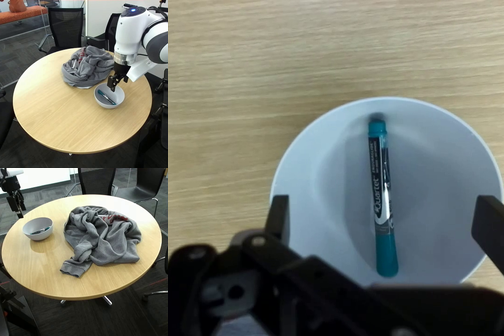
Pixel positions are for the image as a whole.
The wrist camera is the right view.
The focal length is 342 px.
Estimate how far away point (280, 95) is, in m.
0.293
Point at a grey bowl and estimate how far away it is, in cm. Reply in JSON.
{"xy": [440, 195], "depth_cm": 30.5}
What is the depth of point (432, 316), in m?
0.084
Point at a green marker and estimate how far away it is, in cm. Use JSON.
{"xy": [381, 200], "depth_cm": 29.8}
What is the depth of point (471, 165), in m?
0.262
